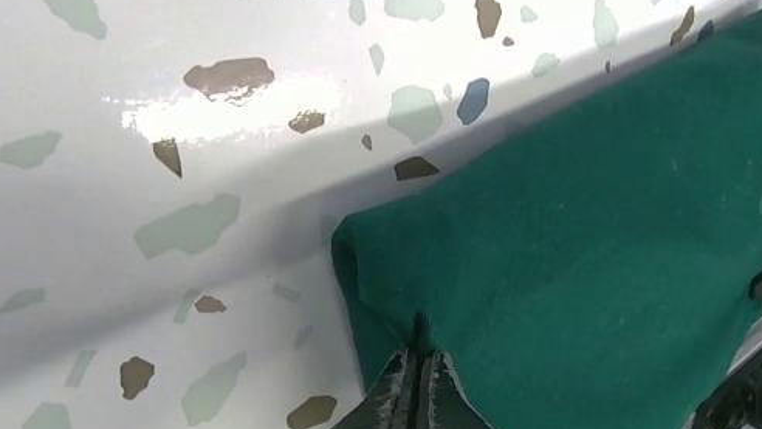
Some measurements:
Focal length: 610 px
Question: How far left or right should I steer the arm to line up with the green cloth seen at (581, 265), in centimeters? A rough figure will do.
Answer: The left-right offset of the green cloth seen at (581, 265) with respect to the end effector is 5 cm right.

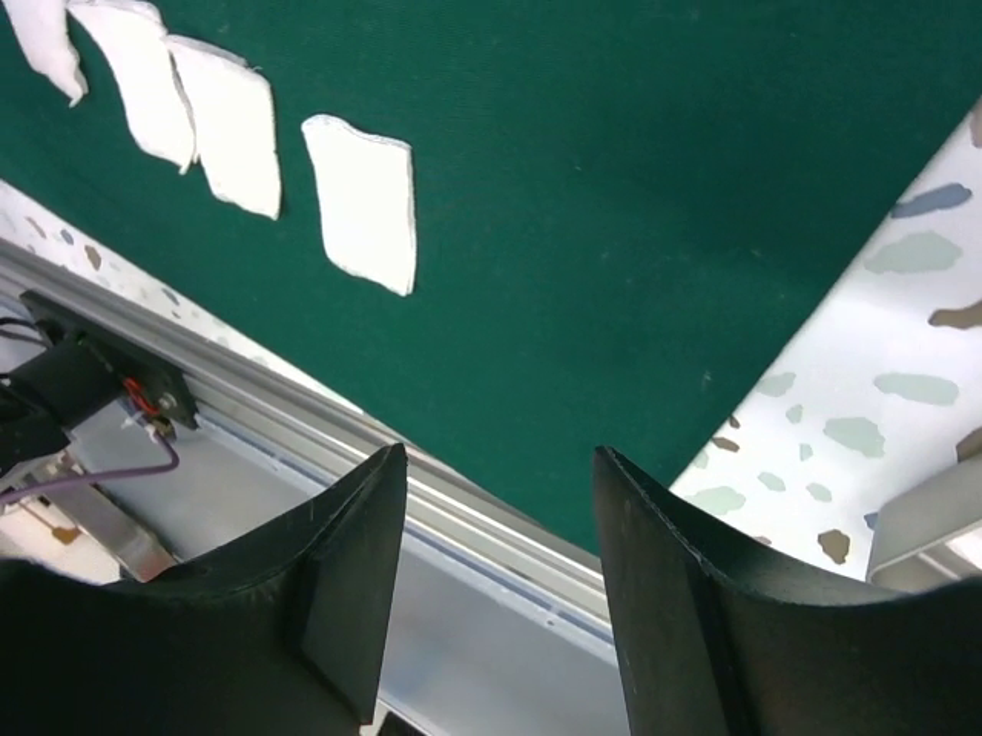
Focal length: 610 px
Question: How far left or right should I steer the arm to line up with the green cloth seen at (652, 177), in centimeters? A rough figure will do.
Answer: The left-right offset of the green cloth seen at (652, 177) with respect to the end effector is 5 cm right.

